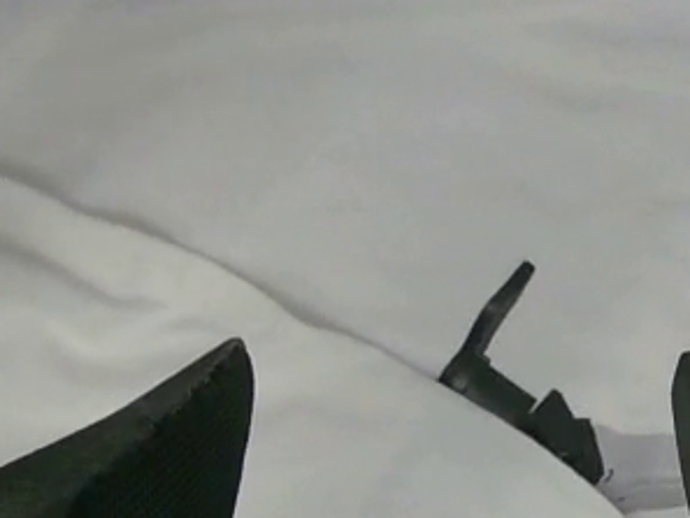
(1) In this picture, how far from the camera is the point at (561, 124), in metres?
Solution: Depth: 0.327 m.
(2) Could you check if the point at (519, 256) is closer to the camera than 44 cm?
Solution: Yes
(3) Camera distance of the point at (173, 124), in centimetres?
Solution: The point at (173, 124) sits about 28.8 cm away.
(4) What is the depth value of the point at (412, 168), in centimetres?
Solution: I'd estimate 31.5 cm.
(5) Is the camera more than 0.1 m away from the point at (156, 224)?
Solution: Yes
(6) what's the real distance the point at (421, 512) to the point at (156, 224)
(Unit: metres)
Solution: 0.153 m or so.
